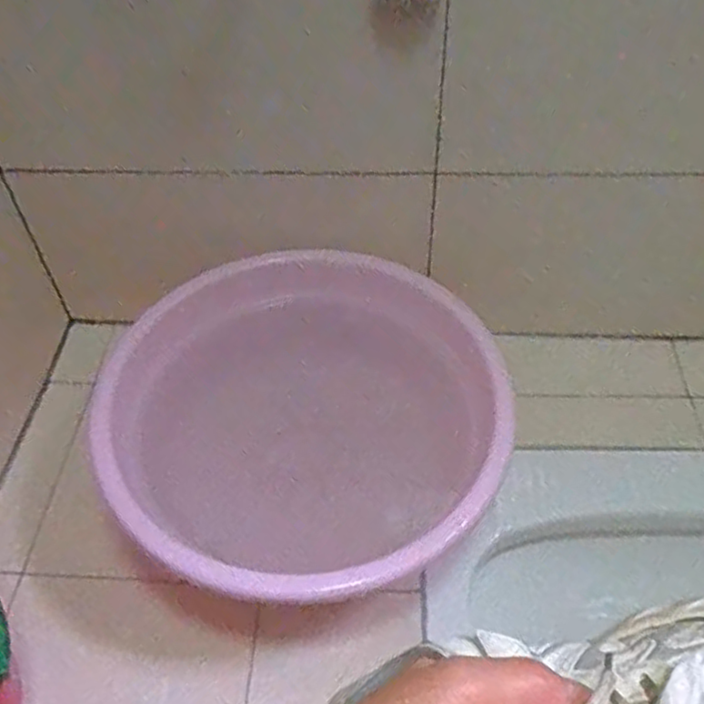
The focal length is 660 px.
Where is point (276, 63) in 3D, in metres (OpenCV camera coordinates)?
(-0.089, -0.338, 0.777)

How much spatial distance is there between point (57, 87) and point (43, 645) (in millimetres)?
604

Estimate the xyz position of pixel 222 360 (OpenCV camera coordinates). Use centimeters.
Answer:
(-17.2, 1.1, 88.0)

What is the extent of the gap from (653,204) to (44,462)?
892mm

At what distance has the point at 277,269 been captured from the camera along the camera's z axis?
0.906m

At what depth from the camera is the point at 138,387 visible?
793 millimetres

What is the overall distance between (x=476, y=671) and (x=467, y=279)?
77.2 cm

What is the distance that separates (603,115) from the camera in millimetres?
833

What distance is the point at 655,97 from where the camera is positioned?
2.684 ft

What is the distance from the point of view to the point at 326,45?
2.505 feet

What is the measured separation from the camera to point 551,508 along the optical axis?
0.880 m

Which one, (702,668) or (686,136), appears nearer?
(702,668)

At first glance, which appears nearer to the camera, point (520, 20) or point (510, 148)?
point (520, 20)

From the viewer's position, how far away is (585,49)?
781 mm

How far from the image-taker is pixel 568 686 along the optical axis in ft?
0.795

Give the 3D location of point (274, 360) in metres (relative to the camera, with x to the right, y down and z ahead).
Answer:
(-0.105, 0.012, 0.899)

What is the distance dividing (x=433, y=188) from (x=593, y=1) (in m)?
0.271

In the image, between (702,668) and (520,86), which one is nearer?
(702,668)

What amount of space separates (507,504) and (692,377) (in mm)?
338

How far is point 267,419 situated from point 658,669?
654mm

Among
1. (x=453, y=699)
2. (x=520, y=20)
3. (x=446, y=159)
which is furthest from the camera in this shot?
(x=446, y=159)

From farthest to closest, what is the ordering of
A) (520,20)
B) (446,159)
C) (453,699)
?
(446,159), (520,20), (453,699)

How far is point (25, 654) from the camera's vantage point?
0.751 m
